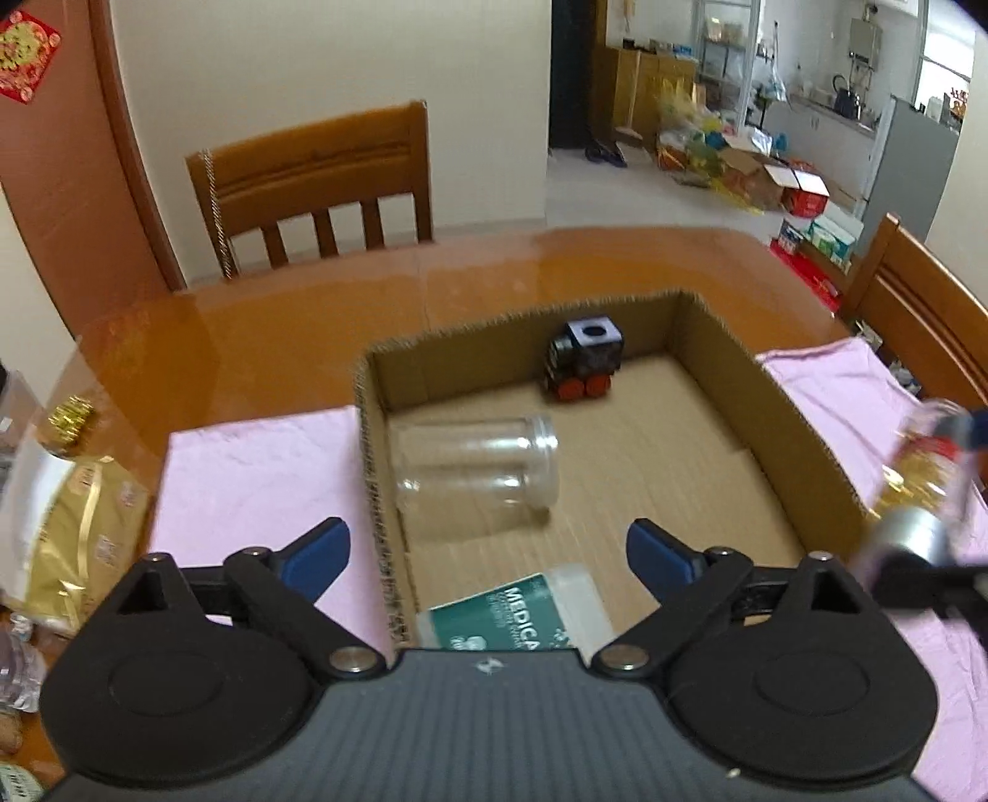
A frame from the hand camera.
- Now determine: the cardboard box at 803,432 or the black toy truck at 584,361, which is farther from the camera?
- The black toy truck.
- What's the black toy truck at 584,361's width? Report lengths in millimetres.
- ~55 millimetres.
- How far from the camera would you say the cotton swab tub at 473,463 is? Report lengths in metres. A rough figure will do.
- ~0.25 metres.
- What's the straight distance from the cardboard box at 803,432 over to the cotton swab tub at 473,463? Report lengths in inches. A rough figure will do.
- ~8 inches.
